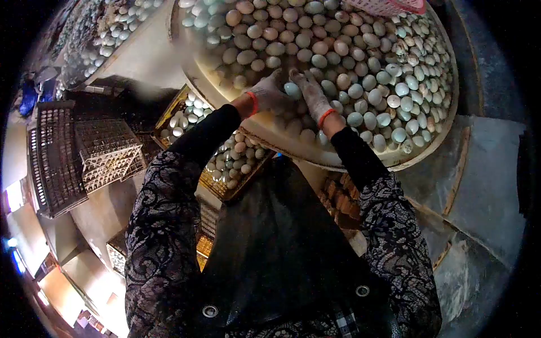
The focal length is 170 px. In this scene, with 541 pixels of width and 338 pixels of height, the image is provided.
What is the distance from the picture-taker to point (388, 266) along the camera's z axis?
14.7cm

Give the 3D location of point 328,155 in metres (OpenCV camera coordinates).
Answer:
(0.149, -0.043, 0.398)

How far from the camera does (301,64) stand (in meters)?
0.38

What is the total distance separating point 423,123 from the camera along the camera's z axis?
349mm

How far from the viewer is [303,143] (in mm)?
407

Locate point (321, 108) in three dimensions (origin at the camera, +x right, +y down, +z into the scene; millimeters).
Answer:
(120, -144, 347)

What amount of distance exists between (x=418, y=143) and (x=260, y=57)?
0.53 m

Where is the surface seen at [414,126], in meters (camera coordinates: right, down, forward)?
(0.440, -0.140, 0.360)

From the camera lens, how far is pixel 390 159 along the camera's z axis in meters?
0.39

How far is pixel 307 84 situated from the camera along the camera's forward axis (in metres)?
0.35

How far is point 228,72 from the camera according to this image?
1.253 feet

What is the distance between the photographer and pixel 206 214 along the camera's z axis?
134.6 cm

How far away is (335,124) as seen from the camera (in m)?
0.35
